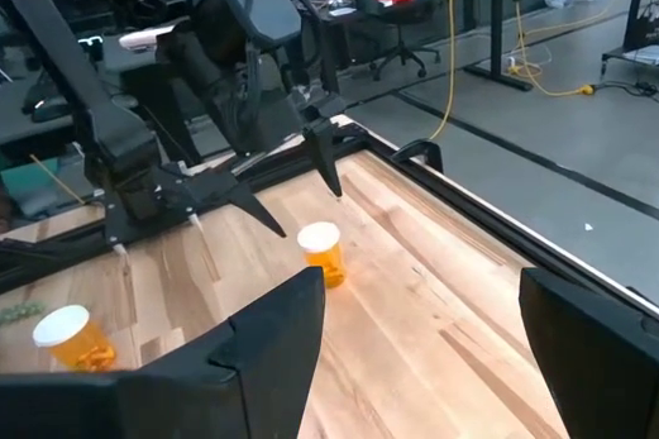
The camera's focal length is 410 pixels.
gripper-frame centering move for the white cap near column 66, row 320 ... left 326 mm, then down 182 mm
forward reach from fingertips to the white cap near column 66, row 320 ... 236 mm
